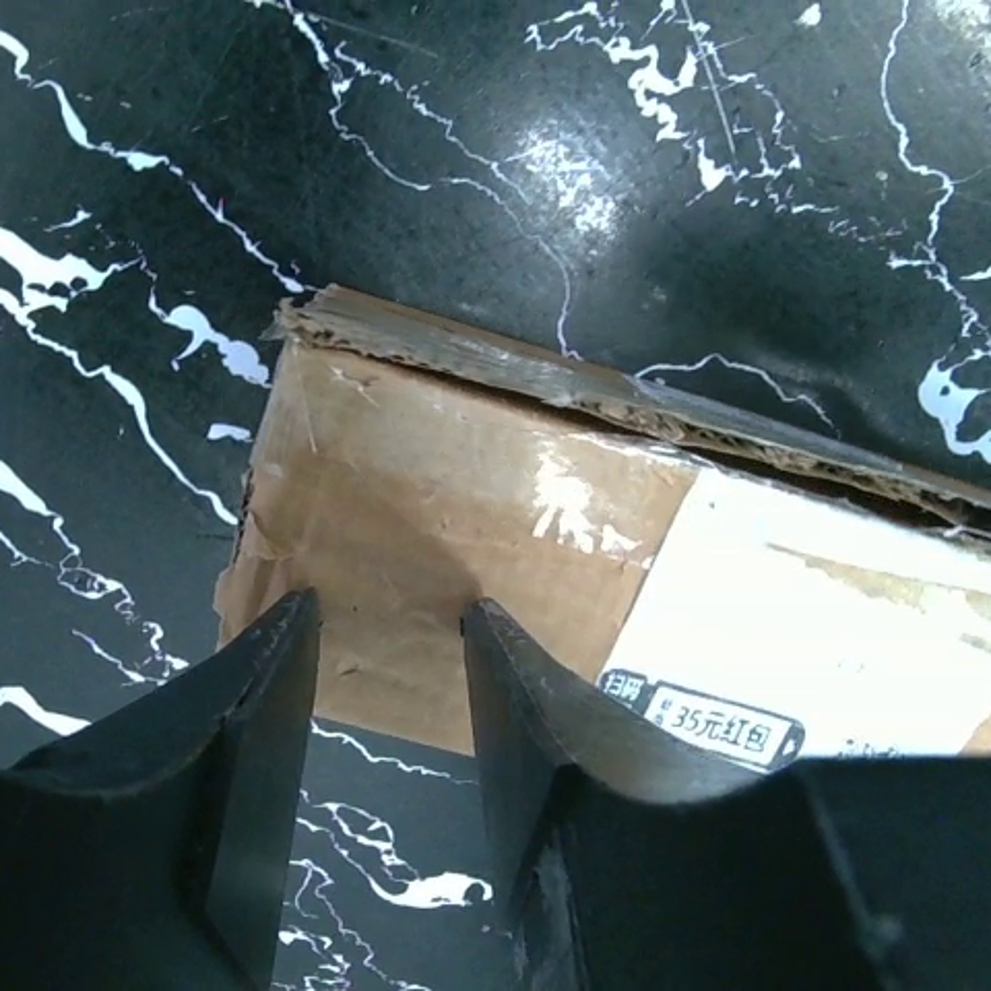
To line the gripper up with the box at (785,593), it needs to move 0.07 meters to the right.
